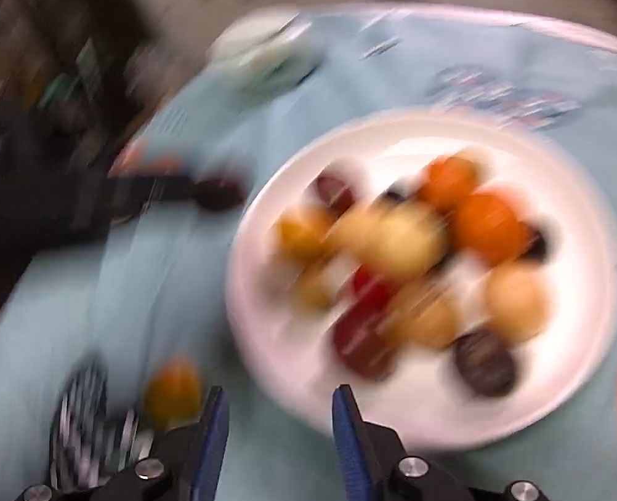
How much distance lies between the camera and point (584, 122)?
285mm

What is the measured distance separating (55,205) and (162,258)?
24.7 centimetres

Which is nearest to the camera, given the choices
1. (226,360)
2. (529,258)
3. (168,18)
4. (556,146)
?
(529,258)

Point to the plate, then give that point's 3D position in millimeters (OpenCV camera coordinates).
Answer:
[595,329], at (156, 36, 158)

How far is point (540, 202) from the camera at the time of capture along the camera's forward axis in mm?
233

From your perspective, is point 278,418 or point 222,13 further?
point 222,13

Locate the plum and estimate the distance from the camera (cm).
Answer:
[219,194], 15.0 cm

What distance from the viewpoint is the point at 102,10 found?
3.670ft

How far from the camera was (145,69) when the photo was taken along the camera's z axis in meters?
1.017

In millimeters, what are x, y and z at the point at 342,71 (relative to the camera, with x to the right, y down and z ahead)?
(44, -222, 430)

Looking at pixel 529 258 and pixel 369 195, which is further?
pixel 369 195

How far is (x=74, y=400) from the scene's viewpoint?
25.4cm

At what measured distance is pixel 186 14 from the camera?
123.0 centimetres

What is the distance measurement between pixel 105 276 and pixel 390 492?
1.126ft

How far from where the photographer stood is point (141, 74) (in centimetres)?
107.0

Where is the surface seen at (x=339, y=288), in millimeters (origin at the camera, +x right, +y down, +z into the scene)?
(20, 25, 246)

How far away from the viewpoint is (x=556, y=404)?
0.141 meters

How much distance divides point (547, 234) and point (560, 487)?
0.490ft

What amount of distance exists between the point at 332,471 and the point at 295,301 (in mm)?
111
